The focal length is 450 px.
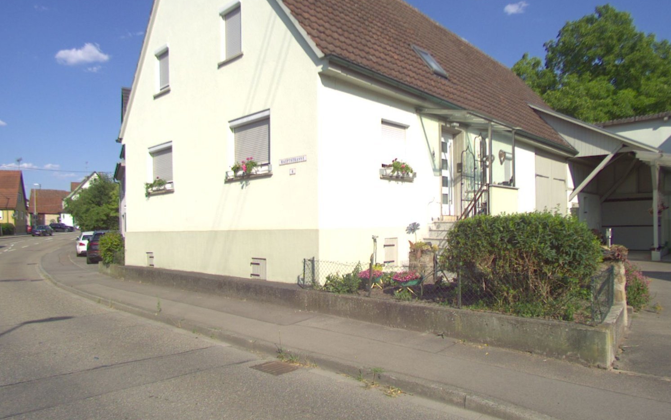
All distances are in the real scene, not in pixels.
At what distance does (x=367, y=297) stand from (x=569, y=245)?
3.17 meters

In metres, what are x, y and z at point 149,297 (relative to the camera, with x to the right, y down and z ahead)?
(-5.01, 2.27, 11.86)

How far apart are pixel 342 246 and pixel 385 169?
2208 millimetres

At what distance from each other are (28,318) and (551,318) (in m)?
11.3

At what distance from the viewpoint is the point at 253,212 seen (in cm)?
931

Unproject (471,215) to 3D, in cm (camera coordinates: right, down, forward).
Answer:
(356, 14, 1182)

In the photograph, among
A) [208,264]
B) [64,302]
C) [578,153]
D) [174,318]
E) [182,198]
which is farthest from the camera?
[578,153]

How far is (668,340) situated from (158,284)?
11.2 meters

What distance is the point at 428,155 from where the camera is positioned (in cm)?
1079

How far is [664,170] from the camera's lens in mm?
16840

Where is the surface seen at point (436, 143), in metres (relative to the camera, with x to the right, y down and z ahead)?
(2.43, -1.56, 11.03)

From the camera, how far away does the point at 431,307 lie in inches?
271

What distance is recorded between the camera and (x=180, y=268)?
37.3ft

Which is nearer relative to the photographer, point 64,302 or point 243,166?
point 243,166

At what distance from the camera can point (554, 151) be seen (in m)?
16.1

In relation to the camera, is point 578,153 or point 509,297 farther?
point 578,153

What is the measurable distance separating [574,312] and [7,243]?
2953 inches

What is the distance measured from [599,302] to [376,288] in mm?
3427

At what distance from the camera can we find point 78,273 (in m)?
24.3

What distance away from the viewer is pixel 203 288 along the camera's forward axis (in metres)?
10.6

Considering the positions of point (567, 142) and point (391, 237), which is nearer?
point (391, 237)

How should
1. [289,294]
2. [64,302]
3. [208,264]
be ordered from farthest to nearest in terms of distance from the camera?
[64,302]
[208,264]
[289,294]

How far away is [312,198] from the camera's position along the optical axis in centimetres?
813
